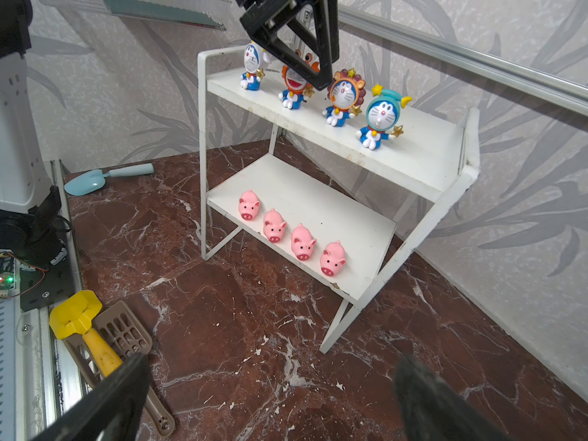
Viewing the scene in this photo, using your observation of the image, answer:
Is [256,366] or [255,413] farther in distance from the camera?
[256,366]

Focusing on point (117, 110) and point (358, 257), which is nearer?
point (358, 257)

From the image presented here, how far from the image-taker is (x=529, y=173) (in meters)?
0.524

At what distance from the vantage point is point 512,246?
1.881 ft

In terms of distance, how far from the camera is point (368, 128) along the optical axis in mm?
250

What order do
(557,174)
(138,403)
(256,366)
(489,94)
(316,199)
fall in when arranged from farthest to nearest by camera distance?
(489,94), (557,174), (316,199), (256,366), (138,403)

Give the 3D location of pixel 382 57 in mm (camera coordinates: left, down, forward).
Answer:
(-220, -386, 659)

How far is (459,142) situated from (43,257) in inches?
25.50

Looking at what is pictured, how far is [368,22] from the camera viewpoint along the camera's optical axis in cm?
63.3

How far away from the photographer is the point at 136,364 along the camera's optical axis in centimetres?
8.0

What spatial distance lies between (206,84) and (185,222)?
0.353 metres

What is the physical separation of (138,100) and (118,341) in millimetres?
580

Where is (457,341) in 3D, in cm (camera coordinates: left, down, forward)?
(-32.5, 22.8, 53.5)

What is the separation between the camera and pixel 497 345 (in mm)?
552

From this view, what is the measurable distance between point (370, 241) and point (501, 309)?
1.393 ft

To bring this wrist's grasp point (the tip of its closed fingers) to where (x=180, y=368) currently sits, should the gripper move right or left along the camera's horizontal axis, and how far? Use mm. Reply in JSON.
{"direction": "left", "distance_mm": 167}

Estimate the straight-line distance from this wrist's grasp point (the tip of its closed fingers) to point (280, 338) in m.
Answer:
0.378

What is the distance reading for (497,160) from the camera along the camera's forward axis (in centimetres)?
55.2

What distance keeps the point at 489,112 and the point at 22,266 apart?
3.019ft

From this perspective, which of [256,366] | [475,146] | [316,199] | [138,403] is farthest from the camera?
[316,199]

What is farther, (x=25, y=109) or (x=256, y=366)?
(x=256, y=366)

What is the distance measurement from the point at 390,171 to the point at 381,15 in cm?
59.4

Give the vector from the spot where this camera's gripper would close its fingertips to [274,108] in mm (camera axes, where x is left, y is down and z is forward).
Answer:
(11, -163, 174)

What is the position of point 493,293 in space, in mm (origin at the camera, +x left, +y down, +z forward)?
(-453, 158, 621)

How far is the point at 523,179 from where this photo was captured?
0.532 m

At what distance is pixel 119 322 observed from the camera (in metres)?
0.379

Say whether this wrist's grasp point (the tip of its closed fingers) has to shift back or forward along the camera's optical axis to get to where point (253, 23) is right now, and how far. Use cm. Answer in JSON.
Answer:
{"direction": "forward", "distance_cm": 10.2}
